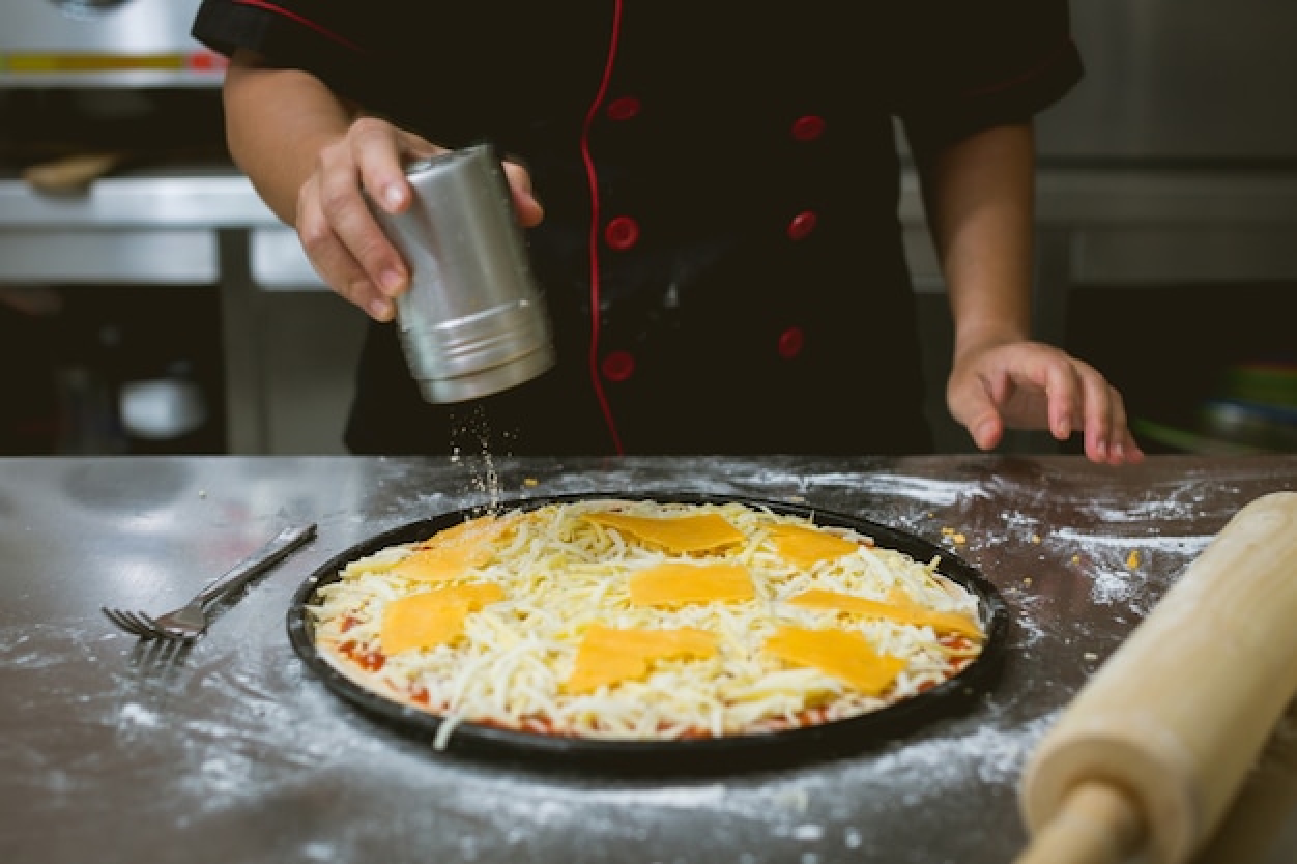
* **distance between the black round pizza pan at (680, 749) and the fork at (212, 593):** 31.1 centimeters.
* **distance from camera to the black round pizza pan:** 84.6 centimeters.
* **the metal shaker at (467, 280) depth value:** 97.8 centimeters.
* **the fork range from camera:** 103.7 centimeters.
